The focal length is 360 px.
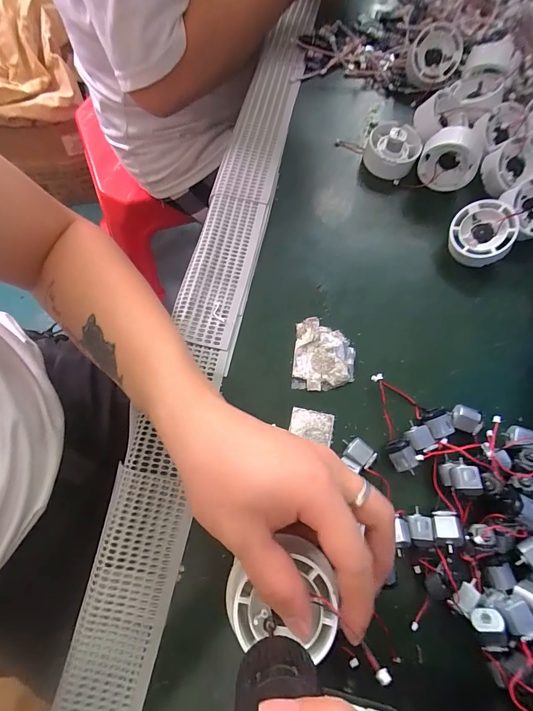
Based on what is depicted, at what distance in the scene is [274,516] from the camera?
18.3cm

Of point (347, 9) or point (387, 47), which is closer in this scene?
point (387, 47)

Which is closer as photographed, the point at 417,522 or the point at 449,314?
the point at 417,522

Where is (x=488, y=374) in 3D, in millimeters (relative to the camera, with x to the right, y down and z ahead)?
(196, 17, 322)

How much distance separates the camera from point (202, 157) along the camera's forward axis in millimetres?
579

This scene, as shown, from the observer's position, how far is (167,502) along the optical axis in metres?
0.283

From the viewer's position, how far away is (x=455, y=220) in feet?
1.128

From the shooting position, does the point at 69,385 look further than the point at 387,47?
No

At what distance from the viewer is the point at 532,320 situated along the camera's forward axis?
0.336m

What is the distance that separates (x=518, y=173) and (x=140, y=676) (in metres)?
0.535

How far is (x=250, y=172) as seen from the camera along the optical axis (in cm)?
37.7

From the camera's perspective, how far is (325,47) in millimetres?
443

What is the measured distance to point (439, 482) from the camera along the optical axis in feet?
0.939

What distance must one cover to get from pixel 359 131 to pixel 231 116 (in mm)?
227

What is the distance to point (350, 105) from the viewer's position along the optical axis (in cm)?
42.8

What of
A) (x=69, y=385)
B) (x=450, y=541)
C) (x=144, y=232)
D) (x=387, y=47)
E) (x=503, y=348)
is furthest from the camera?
(x=144, y=232)

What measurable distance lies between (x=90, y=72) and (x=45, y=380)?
454mm

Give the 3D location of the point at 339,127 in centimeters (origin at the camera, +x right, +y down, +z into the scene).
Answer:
(8.3, -25.9, 41.5)

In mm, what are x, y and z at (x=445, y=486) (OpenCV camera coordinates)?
(139, 102, 284)

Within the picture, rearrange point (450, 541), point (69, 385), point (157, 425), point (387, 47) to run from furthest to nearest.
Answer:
point (387, 47), point (69, 385), point (450, 541), point (157, 425)

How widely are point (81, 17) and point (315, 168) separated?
0.346 metres

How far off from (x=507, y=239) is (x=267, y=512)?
1.052 ft

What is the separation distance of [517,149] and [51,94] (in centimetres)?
102.0
